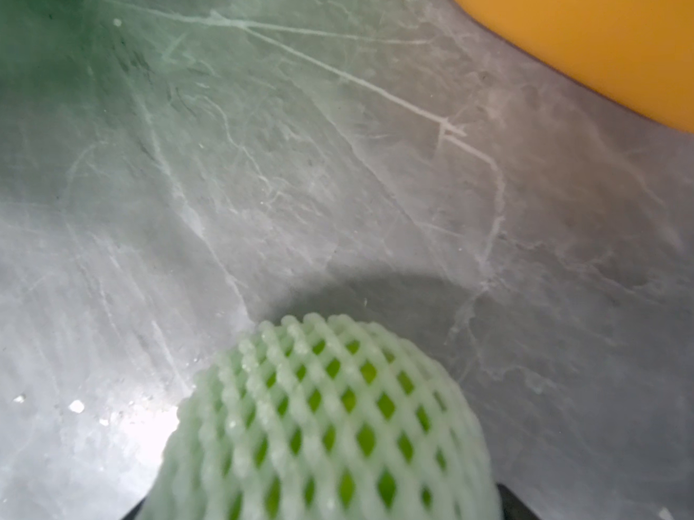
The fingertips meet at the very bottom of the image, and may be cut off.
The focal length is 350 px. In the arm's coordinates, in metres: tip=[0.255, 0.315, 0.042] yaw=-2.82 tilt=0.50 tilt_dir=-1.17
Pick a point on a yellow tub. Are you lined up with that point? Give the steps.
Yellow tub: at (646, 60)
Going straight down, the gripper lands at: (324, 458)
Error right in the image ≈ 0.087 m
Error up in the image ≈ 0.113 m
Image right, in the arm's axes = (cos(yaw), sin(yaw)) = (cos(-2.82), sin(-2.82)) = (-0.949, -0.316)
Image up, in the arm's axes = (-sin(yaw), cos(yaw)) = (0.316, -0.949)
Move = error right * image right + error up * image up = 0.087 * (-0.949, -0.316) + 0.113 * (0.316, -0.949) = (-0.047, -0.135) m
Target = tip + move = (0.255, 0.315) + (-0.047, -0.135) = (0.208, 0.180) m
Distance to move = sqrt((-0.047)^2 + (-0.135)^2) = 0.143 m
Lined up (within 0.02 m)? 0.143 >= 0.02, so no
